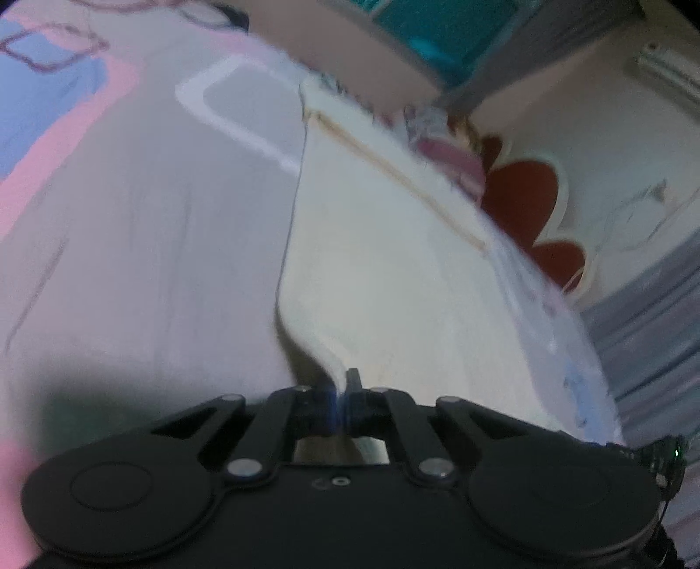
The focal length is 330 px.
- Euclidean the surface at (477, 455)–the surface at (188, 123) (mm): 242
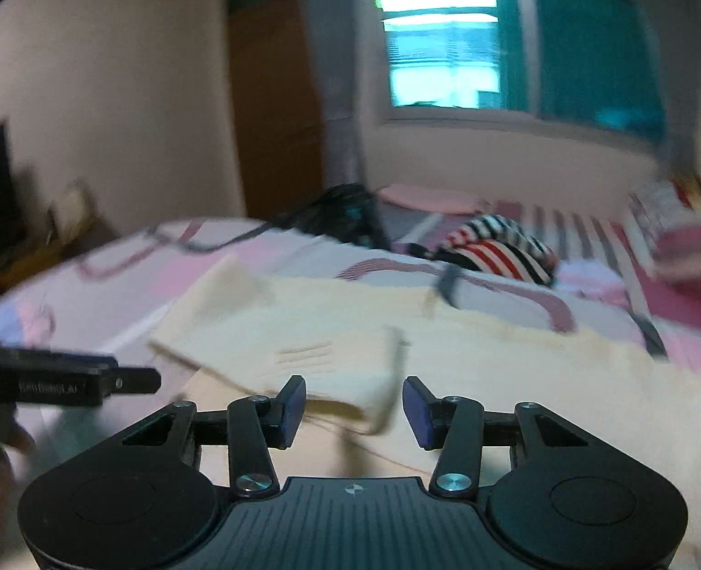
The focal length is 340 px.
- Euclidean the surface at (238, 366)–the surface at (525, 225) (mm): 1330
